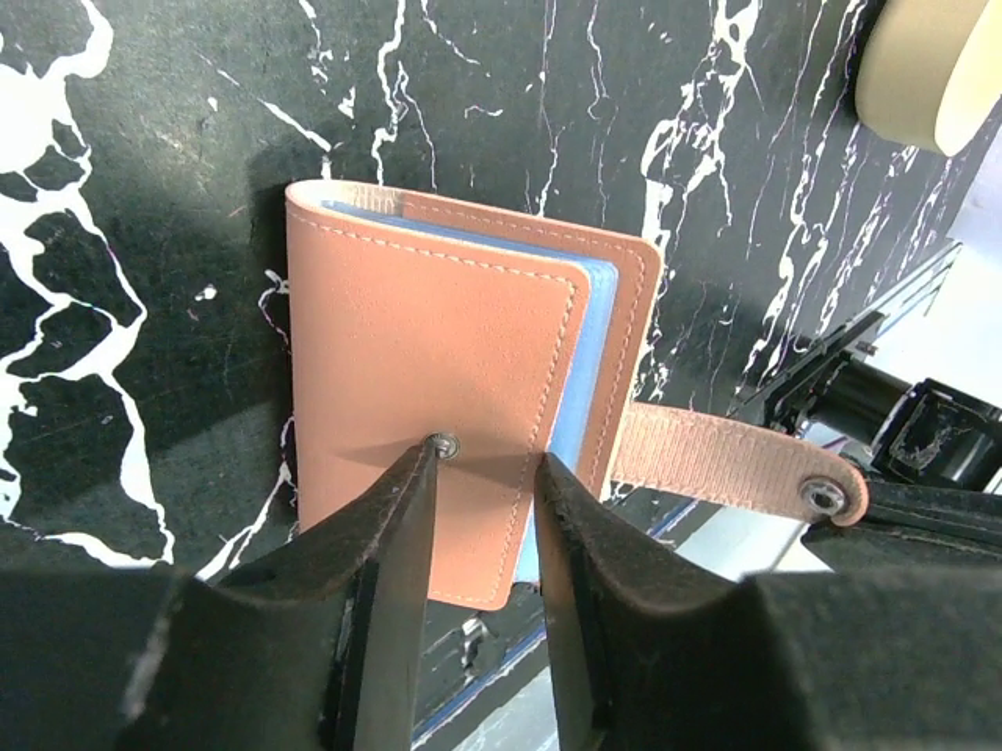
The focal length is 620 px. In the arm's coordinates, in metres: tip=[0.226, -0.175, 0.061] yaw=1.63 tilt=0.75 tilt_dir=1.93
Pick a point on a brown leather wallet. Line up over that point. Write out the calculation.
Brown leather wallet: at (426, 332)
Where the gripper would land: (482, 457)
Offset right in the image ≈ -0.007 m
Offset up in the image ≈ 0.035 m
Image right, in the arm's axes = (cos(yaw), sin(yaw)) = (cos(1.63), sin(1.63)) = (-0.059, 0.998)
Image up, in the arm's axes = (-sin(yaw), cos(yaw)) = (-0.998, -0.059)
Move = offset right × image right + offset up × image up = -0.007 × (-0.059, 0.998) + 0.035 × (-0.998, -0.059) = (-0.035, -0.009) m
New position = tip + move = (0.226, -0.175) + (-0.035, -0.009) = (0.191, -0.184) m
Distance to move = √((-0.035)² + (-0.009)²) = 0.036 m
Lined up before the move (within 0.02 m)? 0.036 ≥ 0.02, so no
